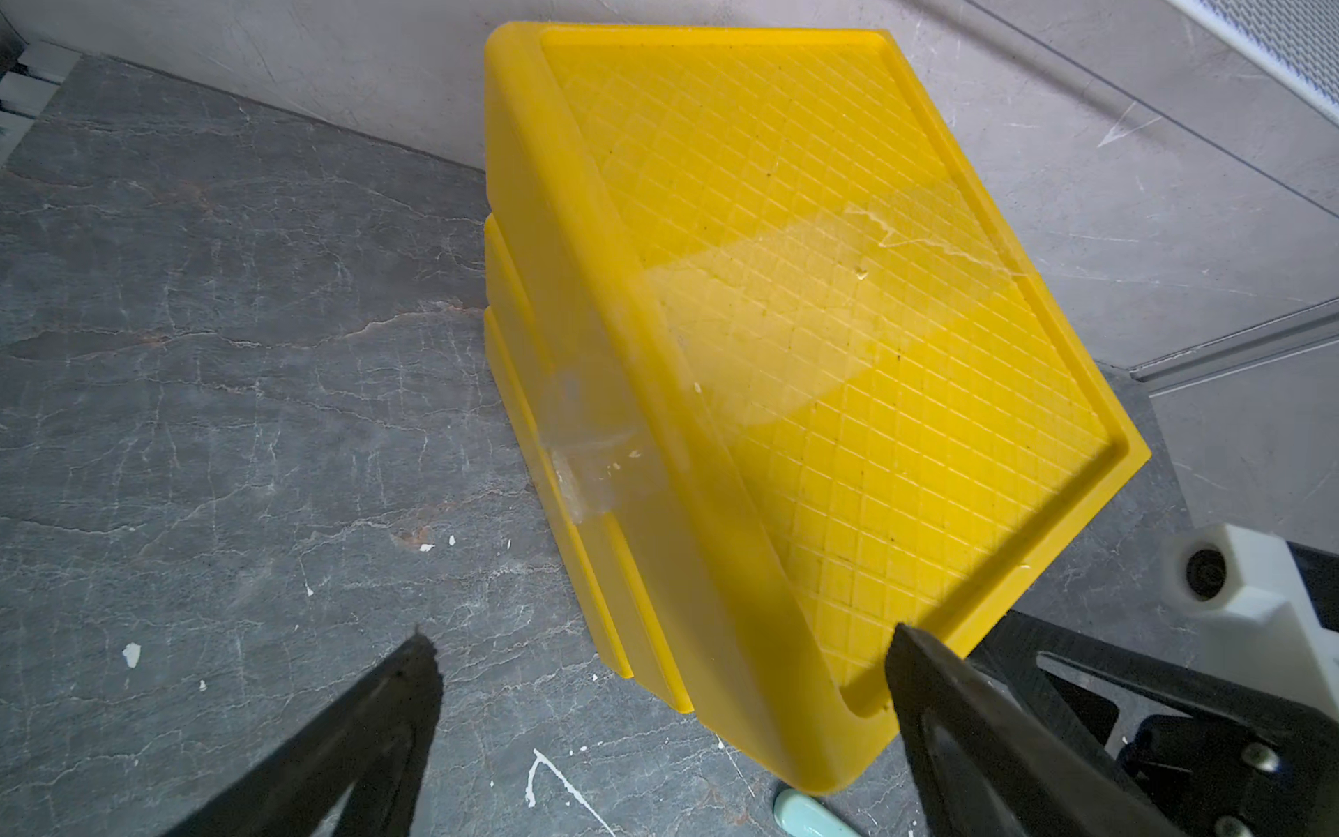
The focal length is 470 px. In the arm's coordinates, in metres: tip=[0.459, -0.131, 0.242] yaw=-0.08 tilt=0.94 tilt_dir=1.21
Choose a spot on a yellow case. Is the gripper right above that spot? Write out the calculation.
Yellow case: at (825, 431)
Spot straight below the gripper: (538, 639)
Error right in the image ≈ 0.047 m
Error up in the image ≈ 0.053 m
Image right, in the arm's axes = (cos(yaw), sin(yaw)) = (cos(-0.08), sin(-0.08)) = (0.997, -0.080)
Image up, in the arm's axes = (-sin(yaw), cos(yaw)) = (0.080, 0.997)
Move = error right * image right + error up * image up = 0.047 * (0.997, -0.080) + 0.053 * (0.080, 0.997) = (0.051, 0.049) m
New position = tip + move = (0.459, -0.131) + (0.051, 0.049) = (0.510, -0.082) m
Length of the move = sqrt(0.051^2 + 0.049^2) = 0.071 m
Lined up (within 0.02 m)? 0.071 >= 0.02, so no
